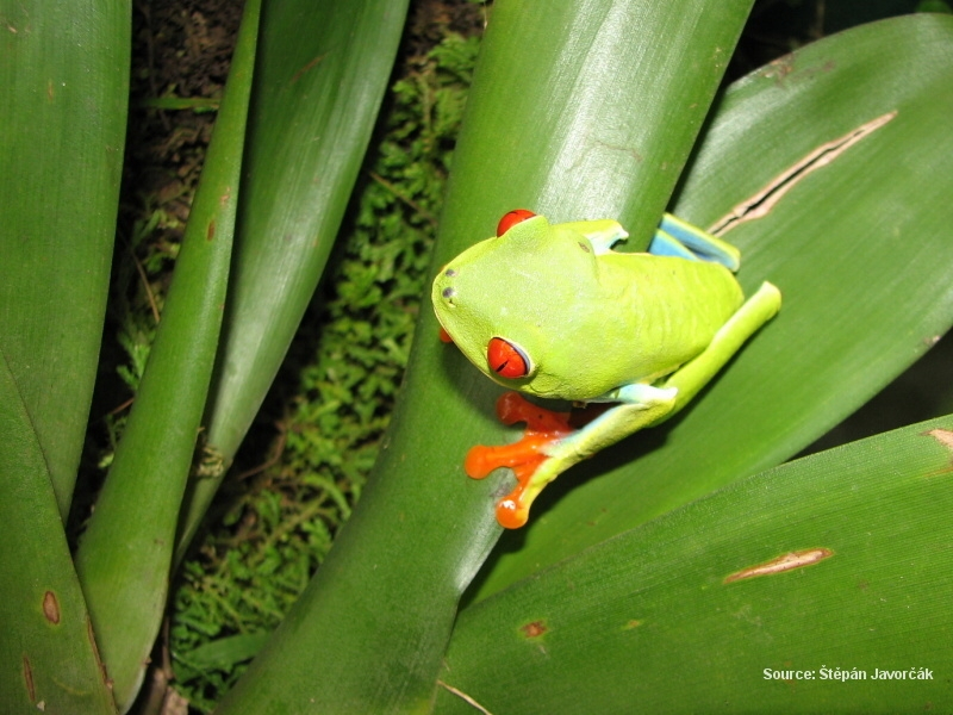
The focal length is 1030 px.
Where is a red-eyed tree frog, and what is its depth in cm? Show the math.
Location: (590, 333)
Opposite edges: (485, 373), (768, 283)
Apparent span = sqrt((768 - 485)**2 + (373 - 283)**2) = 297 px
Physical span ~ 4.5 cm
Depth = focal length * physical span / apparent span = 1030 * 4.5 / 297 = 15.6 cm
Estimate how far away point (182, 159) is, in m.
0.19
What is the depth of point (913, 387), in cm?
20.3
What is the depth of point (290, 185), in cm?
17.3
